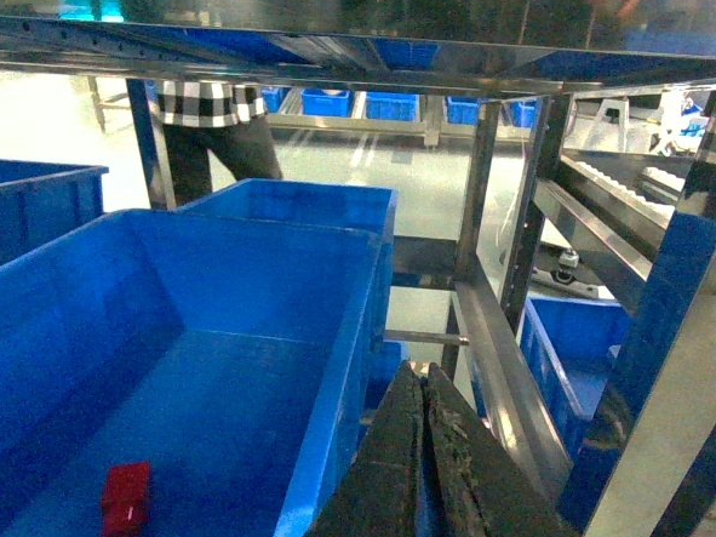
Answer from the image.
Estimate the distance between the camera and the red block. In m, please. about 0.37 meters
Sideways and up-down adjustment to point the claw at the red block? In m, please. 0.20 meters left and 0.27 meters down
